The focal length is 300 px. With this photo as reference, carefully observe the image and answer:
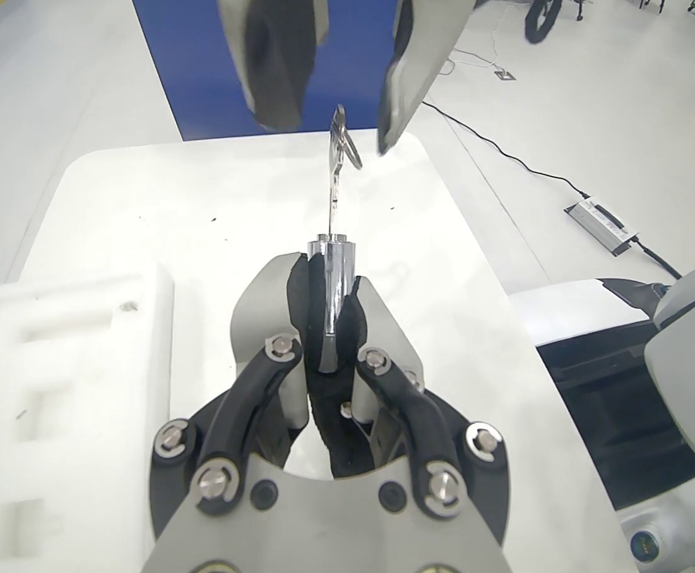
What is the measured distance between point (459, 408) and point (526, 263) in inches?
43.25

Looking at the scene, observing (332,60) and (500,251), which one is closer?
(332,60)

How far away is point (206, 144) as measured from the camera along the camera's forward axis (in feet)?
1.61

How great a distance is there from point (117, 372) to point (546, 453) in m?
0.41

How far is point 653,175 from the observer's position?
161.5 cm

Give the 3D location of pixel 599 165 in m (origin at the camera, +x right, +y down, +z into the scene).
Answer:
(1.363, -0.654, 1.613)

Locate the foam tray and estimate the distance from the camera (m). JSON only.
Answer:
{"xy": [63, 322], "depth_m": 0.281}

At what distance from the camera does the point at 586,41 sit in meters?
2.66

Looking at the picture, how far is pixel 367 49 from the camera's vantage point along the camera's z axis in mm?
472

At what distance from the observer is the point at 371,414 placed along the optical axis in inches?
3.32

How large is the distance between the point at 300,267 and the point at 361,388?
51mm

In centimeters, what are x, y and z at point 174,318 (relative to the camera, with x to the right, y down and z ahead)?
(-19.5, 3.7, 32.8)

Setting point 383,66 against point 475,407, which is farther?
point 383,66

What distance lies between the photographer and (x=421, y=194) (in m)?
0.47

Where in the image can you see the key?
(334, 183)

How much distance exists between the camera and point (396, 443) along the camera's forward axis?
7.5 centimetres

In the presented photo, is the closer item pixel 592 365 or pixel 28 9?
pixel 592 365

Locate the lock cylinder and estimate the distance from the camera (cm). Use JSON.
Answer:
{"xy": [336, 279], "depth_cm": 11.3}

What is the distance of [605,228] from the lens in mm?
1259

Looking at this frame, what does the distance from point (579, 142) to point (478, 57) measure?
3.590 feet

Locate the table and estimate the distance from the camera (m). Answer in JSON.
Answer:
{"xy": [197, 209], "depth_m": 0.414}
